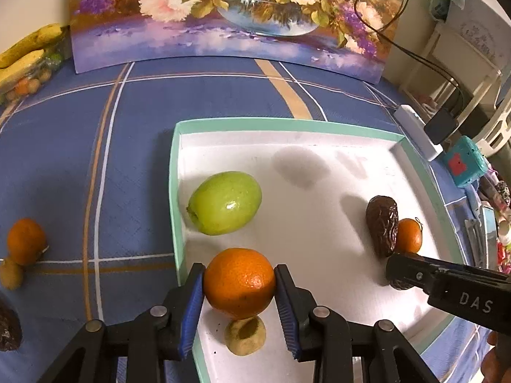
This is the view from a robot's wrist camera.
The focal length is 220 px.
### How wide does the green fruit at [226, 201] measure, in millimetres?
50 mm

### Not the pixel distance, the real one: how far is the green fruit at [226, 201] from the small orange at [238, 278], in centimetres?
4.9 cm

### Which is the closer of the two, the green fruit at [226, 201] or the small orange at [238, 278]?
the small orange

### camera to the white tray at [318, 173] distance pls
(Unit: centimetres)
19.9 cm

